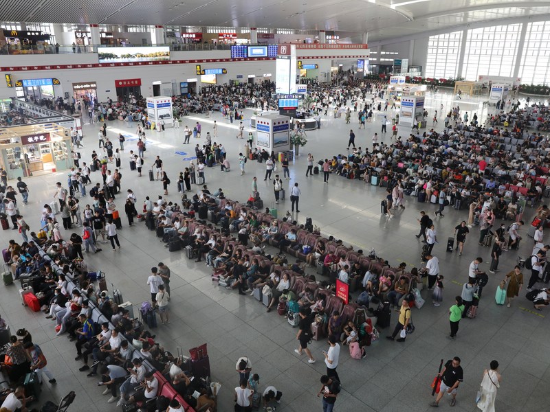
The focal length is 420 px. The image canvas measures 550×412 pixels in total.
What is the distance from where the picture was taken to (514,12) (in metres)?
52.0

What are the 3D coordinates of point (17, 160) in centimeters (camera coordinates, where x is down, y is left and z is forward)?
(-247, 1391, 2307)

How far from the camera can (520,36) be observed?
5791 centimetres

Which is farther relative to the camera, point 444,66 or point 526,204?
point 444,66

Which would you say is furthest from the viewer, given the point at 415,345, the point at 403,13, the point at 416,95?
the point at 403,13

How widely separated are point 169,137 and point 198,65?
22970mm

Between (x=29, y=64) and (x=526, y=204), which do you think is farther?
(x=29, y=64)

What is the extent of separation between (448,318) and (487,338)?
1037mm

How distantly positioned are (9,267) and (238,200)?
9003mm

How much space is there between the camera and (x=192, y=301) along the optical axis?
463 inches

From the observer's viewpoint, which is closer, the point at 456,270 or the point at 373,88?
the point at 456,270

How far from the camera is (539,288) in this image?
12.2 m

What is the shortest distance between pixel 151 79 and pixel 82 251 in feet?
125

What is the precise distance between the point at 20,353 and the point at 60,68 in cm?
3982

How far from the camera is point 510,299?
1133 centimetres

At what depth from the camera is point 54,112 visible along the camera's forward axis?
30532 mm

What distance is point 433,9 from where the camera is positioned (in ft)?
173

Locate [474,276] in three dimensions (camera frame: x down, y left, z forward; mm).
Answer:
(1900, -5389, 11336)

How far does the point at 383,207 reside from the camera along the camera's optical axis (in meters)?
17.5

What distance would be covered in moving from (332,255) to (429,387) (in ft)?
16.2

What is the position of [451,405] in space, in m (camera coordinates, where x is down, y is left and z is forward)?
(3.87, -3.42, 8.15)

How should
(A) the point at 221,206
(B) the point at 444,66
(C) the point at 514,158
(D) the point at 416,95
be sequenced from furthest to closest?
(B) the point at 444,66 → (D) the point at 416,95 → (C) the point at 514,158 → (A) the point at 221,206

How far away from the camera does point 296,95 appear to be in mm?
33478
